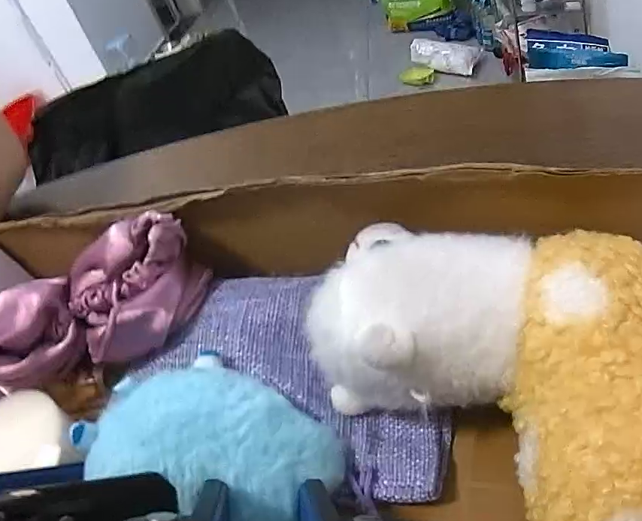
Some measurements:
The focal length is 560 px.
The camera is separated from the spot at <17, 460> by 18 cm.
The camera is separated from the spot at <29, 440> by 19 cm.
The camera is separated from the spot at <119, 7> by 265 cm.
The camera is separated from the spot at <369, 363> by 15 cm.
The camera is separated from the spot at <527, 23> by 163 cm.
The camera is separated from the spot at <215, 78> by 93 cm.
